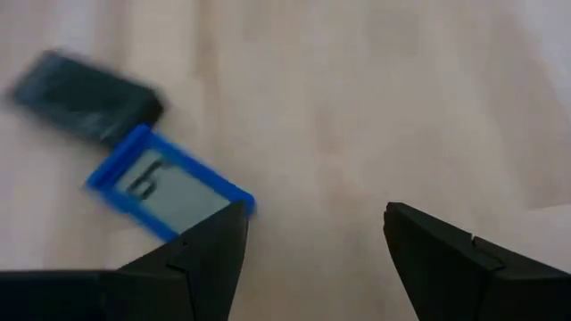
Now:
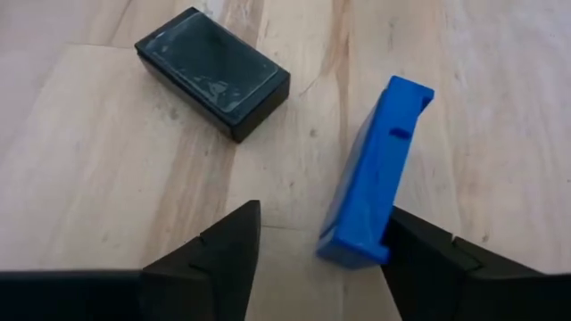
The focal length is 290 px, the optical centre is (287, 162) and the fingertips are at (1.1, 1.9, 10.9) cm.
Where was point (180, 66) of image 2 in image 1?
[55, 105]
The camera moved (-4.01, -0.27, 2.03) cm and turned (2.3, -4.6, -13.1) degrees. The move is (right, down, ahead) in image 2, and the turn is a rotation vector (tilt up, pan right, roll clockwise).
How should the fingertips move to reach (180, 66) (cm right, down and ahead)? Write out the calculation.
Same point in image 1: (55, 105)
Lens distortion: small
Without the rotation = (55, 105) rotated by (-2.3, 4.6, 13.1) degrees = (109, 75)
Shift in x = 109 - 180 = -71 px
Pixels from centre = 109 - 287 = -178 px
Depth = (focal length * move right - pixels from centre * move ahead) / shift = (290 * (-4.01) - (-178) * 2.03) / (-71) = (-1162.9 - (-361.34)) / (-71) = -801.56 / (-71) = 11.3 cm
Right of the camera = (x - centre x) * depth / focal length = (180 - 287) * 11.3 / 290 = -4.2 cm
Down from the camera = (y - centre y) * depth / focal length = (66 - 162) * 11.3 / 290 = -3.7 cm
From the fingertips = (right, down, depth) - fingertips = (-4.2, -3.7, 11.3) - (1.1, 1.9, 10.9) = (-5.3, -5.6, 0.4) cm
Would closing now pinch that exact spot? no
